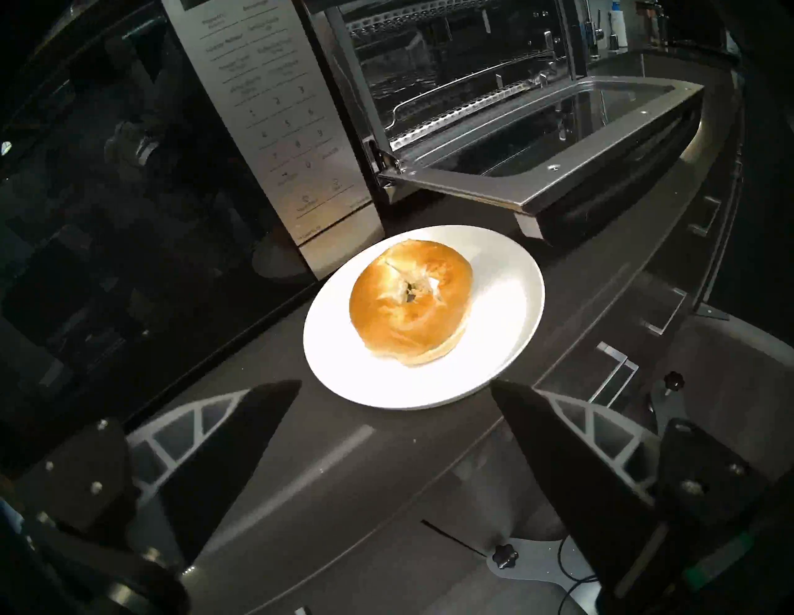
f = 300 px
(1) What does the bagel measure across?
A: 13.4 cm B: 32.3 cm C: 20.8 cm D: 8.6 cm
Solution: D
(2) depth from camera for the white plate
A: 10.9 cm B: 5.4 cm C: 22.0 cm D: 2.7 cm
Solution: C
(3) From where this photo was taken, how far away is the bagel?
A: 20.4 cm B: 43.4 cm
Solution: A
